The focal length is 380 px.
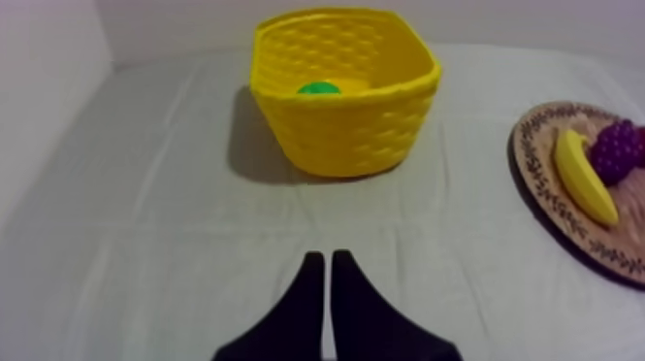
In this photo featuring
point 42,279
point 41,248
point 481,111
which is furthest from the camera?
point 481,111

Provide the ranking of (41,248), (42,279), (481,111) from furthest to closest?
(481,111)
(41,248)
(42,279)

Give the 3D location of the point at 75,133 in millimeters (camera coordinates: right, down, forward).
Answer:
(-408, -79, 518)

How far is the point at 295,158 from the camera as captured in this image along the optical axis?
15.38 inches

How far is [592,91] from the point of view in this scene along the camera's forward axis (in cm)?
53.8

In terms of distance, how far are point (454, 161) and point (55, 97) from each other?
0.614m

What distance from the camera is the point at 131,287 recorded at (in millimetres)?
312

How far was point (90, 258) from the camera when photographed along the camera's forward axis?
0.338m

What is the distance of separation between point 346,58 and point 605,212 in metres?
0.400

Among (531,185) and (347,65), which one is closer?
(531,185)

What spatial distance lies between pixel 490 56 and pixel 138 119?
61.4 centimetres

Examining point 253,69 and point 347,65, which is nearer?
point 253,69

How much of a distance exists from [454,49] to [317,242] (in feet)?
1.578

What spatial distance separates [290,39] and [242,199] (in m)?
0.238

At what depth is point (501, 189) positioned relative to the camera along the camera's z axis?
1.267 feet

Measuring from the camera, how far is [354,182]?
40.3 cm

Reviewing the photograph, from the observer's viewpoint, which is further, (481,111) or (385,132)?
(481,111)

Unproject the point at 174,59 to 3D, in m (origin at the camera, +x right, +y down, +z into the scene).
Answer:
(-0.291, -0.238, 0.670)

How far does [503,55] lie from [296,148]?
487 mm

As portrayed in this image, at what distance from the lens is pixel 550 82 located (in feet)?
1.821

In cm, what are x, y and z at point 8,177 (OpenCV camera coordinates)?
(-44.5, -0.6, 39.2)

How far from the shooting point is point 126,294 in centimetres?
30.7

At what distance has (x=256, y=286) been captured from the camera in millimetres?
313
